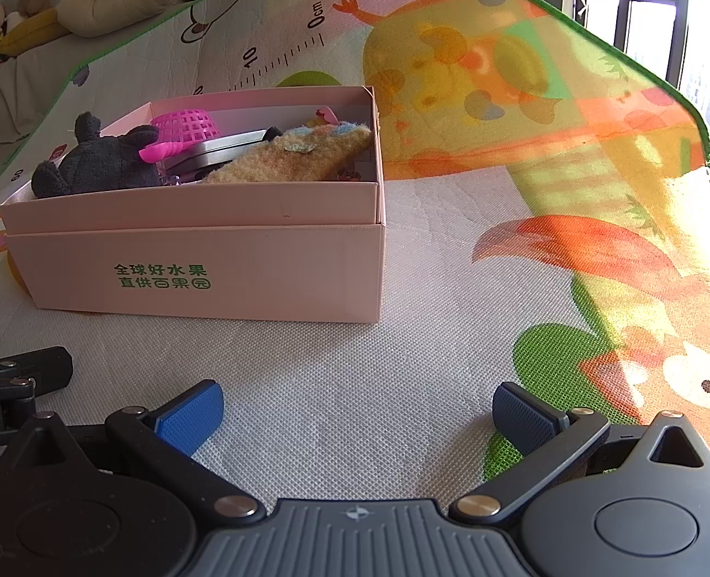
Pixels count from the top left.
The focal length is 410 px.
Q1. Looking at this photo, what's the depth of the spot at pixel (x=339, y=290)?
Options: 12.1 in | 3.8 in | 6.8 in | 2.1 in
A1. 6.8 in

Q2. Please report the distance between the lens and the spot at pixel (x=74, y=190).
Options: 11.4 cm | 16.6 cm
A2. 16.6 cm

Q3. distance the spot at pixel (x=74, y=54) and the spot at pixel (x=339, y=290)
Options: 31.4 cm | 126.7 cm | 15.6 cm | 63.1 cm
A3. 126.7 cm

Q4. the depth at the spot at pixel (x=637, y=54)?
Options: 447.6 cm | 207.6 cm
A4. 207.6 cm

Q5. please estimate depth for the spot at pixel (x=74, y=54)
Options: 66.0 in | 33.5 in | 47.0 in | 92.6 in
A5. 33.5 in

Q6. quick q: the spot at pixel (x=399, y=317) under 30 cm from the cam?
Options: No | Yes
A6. Yes

